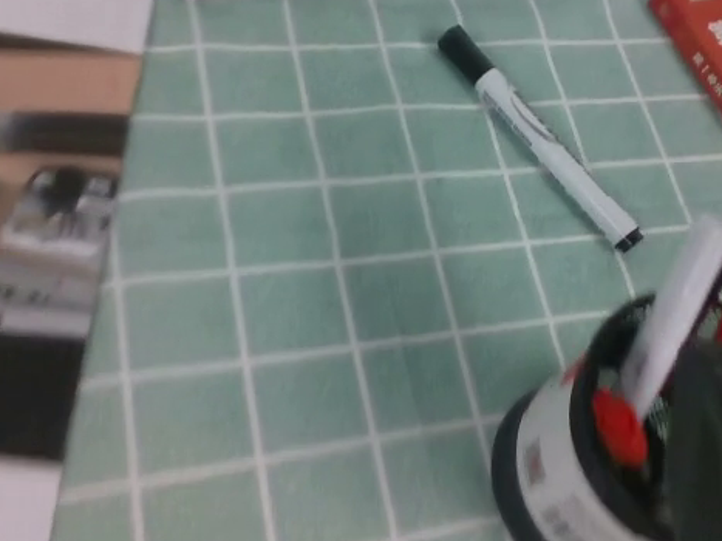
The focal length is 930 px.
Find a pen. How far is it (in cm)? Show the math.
Location: (540, 138)
Edge pixels: (444, 34), (633, 245)
Span in pixels = √((633 − 444)² + (245 − 34)²) = 283 px
Actual span ≈ 14.8 cm
Depth = focal length × actual span ÷ span in pixels = 930 × 14.8 ÷ 283 = 48.6 cm
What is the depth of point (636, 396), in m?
0.34
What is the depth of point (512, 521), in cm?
37.7
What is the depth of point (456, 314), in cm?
43.0
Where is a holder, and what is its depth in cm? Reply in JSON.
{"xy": [565, 479], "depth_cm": 33.3}
